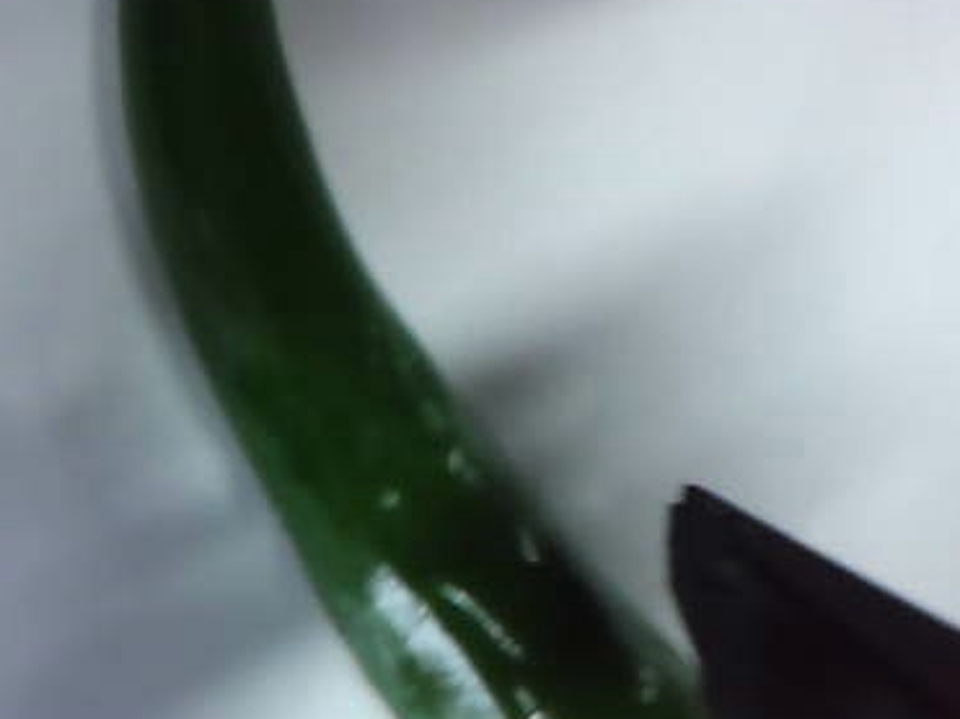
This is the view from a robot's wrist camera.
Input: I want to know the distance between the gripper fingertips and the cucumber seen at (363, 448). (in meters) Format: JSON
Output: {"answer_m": 0.012}
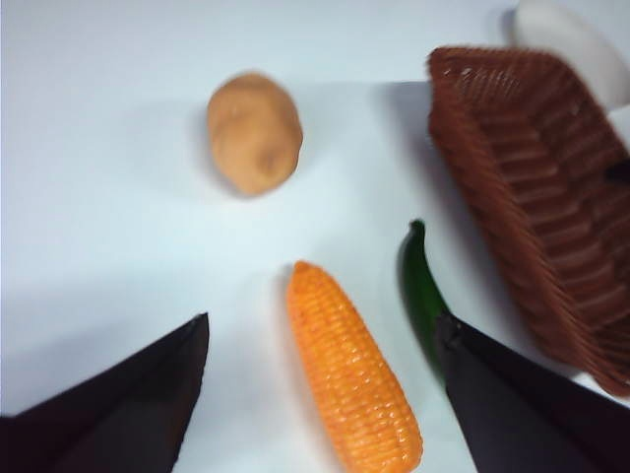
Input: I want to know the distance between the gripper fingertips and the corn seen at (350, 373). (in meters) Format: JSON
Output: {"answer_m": 0.113}
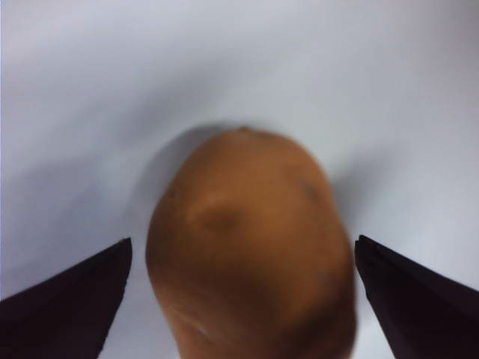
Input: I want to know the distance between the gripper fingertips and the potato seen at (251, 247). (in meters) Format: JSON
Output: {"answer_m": 0.022}
